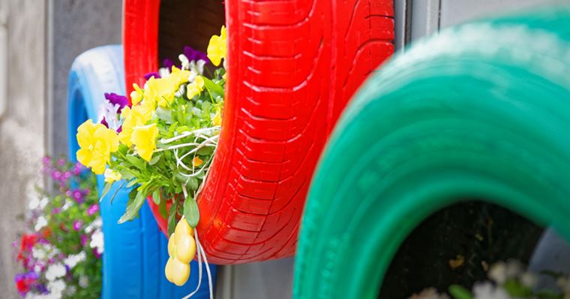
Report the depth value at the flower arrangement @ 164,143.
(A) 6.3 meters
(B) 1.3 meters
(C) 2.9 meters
B

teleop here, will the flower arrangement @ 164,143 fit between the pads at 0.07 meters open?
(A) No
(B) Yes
A

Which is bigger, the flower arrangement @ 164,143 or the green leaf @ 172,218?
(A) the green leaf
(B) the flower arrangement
B

